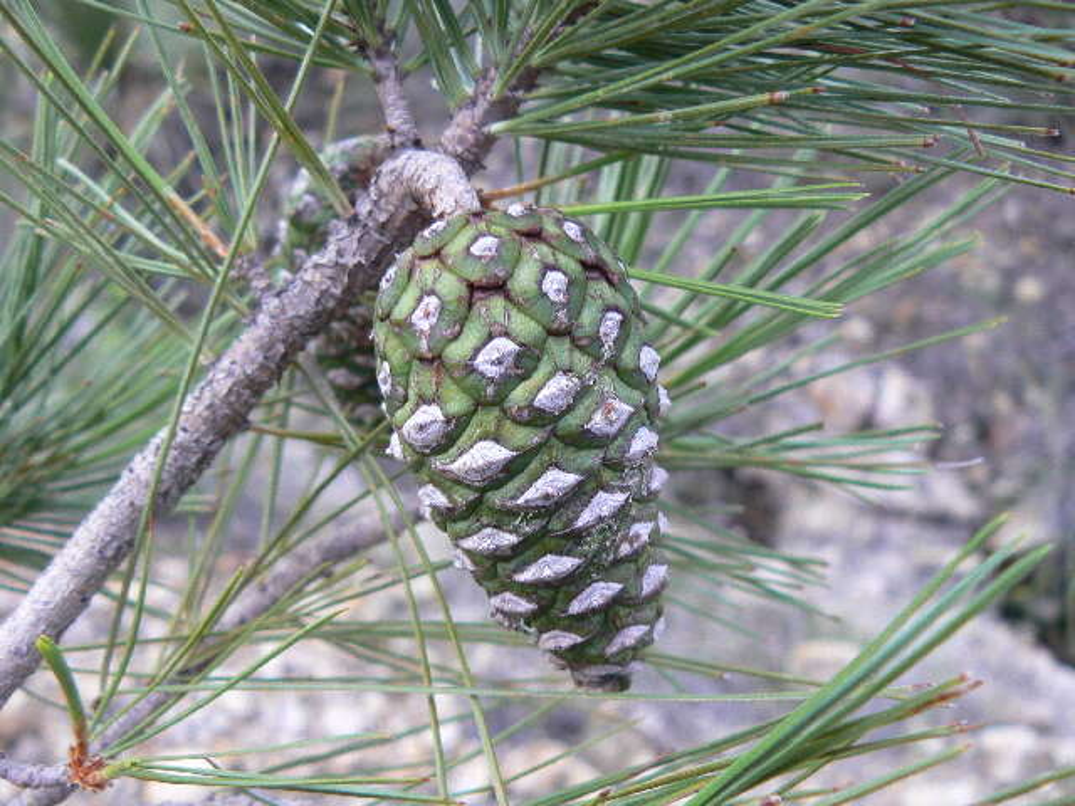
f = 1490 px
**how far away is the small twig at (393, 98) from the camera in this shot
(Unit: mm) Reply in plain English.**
Approximately 292 millimetres.

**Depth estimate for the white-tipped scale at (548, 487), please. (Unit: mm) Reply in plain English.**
260 millimetres.

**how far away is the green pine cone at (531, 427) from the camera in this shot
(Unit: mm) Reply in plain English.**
It's about 259 millimetres away.

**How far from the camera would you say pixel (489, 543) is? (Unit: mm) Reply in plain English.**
I'd say 266 millimetres.

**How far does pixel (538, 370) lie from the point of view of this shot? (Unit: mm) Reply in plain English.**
It's 257 millimetres away.

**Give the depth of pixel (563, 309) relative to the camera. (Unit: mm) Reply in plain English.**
Depth: 257 millimetres.

